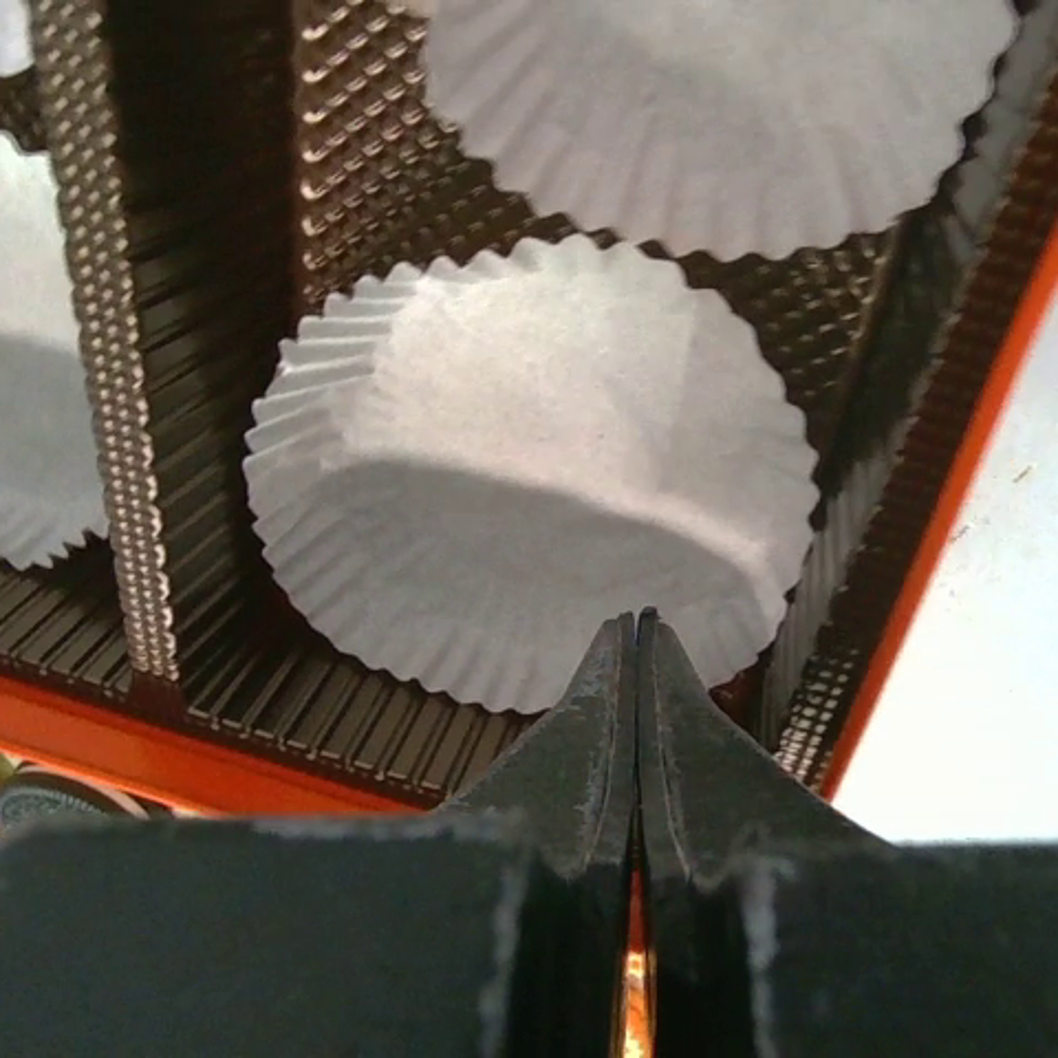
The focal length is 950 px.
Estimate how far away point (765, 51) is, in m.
0.127
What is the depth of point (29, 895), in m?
0.032
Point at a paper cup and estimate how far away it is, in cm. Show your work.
Position in the image: (532, 461)
Endpoints: (257, 518), (804, 434)
Size in pixels = sqrt((804 - 257)^2 + (518 - 434)^2) = 553 px
Physical size ≈ 9.5 cm
Distance = focal length * physical size / size in pixels = 950 * 9.5 / 553 = 16.3 cm
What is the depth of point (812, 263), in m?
0.135
